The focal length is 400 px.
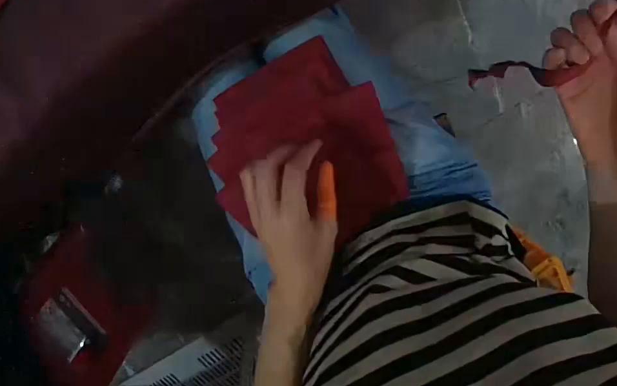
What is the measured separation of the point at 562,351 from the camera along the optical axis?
19.2cm

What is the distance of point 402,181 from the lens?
1.407ft

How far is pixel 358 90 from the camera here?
39.7 cm

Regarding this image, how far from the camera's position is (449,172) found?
17.37 inches

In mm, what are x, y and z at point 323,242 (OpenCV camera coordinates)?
(13, 43, 350)

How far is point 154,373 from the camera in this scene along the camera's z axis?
1186mm

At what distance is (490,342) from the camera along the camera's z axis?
22.3 centimetres

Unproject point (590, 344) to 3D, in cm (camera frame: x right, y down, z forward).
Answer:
(17.1, 10.0, 18.9)

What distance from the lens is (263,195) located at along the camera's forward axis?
1.115 ft

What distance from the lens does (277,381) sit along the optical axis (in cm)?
34.9

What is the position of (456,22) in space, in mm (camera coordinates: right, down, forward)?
(368, -449, 909)

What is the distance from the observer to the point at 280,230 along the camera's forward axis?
0.334 meters
